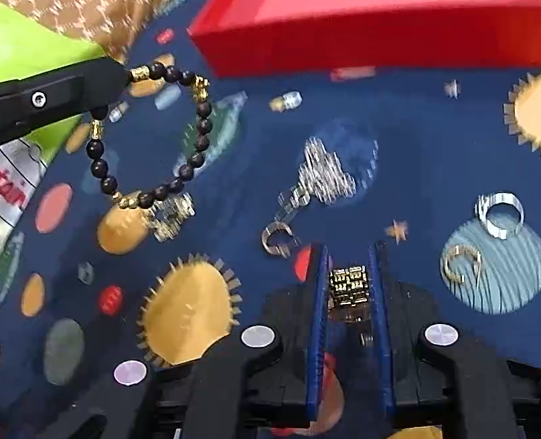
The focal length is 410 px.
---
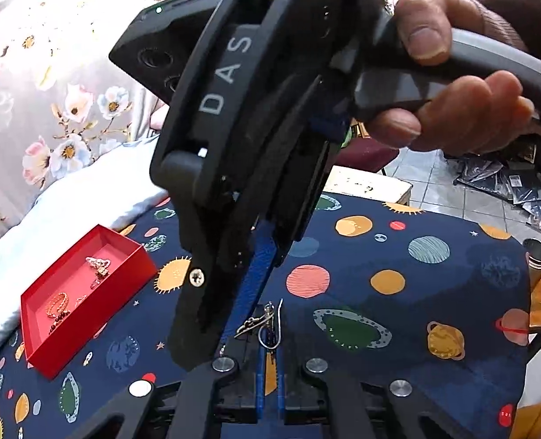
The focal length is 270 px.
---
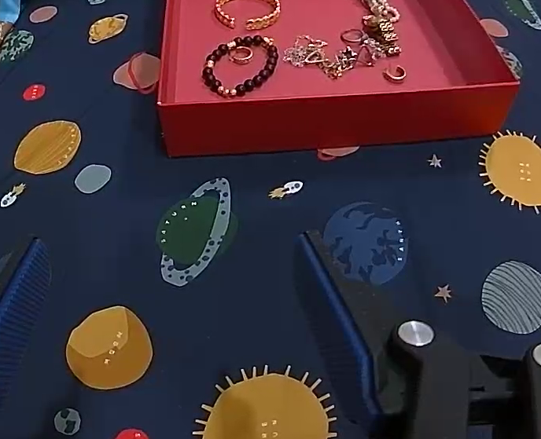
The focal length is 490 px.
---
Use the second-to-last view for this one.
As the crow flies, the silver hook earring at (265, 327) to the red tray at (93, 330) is 12 in.
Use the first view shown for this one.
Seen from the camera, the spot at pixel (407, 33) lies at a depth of 8 in.
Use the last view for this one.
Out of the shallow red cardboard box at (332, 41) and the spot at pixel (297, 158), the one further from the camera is the shallow red cardboard box at (332, 41).
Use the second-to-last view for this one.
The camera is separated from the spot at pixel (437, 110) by 3 in.
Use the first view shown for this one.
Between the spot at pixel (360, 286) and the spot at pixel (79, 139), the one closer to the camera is the spot at pixel (360, 286).
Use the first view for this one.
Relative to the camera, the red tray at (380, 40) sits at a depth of 9 in.
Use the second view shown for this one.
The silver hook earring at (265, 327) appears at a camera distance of 4 in.
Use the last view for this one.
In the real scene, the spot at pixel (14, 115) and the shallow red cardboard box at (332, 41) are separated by 11 in, point to point.
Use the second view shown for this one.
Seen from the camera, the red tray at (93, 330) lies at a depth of 11 in.
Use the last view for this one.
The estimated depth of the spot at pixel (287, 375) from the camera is 10 in.
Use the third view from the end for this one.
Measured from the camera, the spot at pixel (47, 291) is 11 in away.
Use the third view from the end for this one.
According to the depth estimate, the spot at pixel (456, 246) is 7 in from the camera.
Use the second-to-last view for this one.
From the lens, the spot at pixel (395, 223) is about 13 in away.
